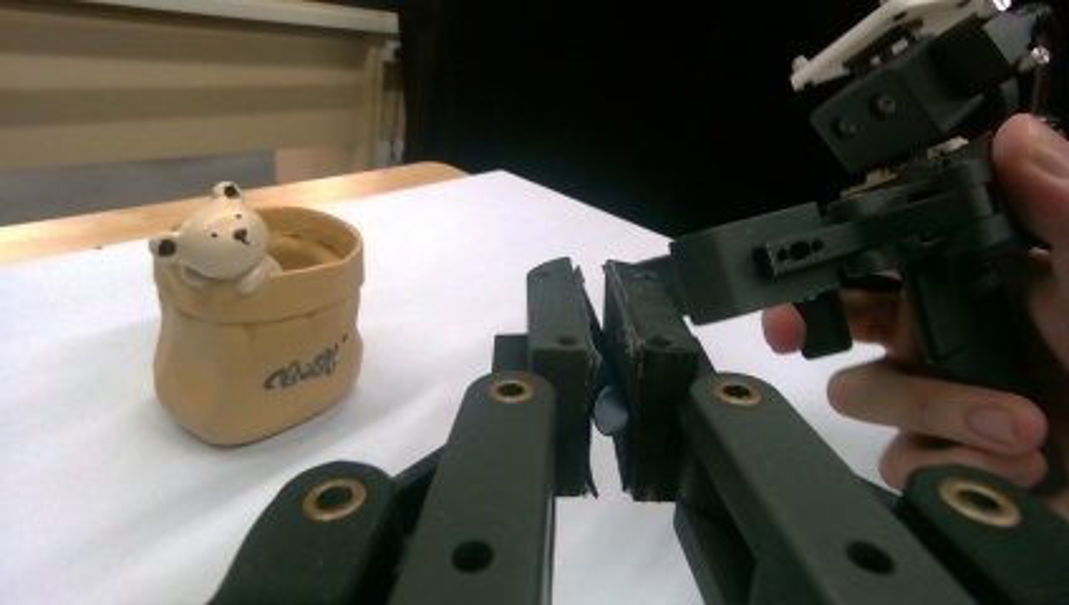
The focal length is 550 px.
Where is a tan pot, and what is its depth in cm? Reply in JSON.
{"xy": [260, 349], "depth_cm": 20.6}
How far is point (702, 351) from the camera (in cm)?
8.5
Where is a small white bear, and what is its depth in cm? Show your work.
Pixel: (218, 245)
Opposite edges: (191, 215), (254, 290)
Size in pixels = √((254 - 191)² + (290 - 215)²) = 98 px
Actual size ≈ 3.1 cm
Depth = focal length · actual size / size in pixels = 550 · 3.1 / 98 = 17.4 cm
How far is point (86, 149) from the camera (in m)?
1.284
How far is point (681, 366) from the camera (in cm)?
8.1
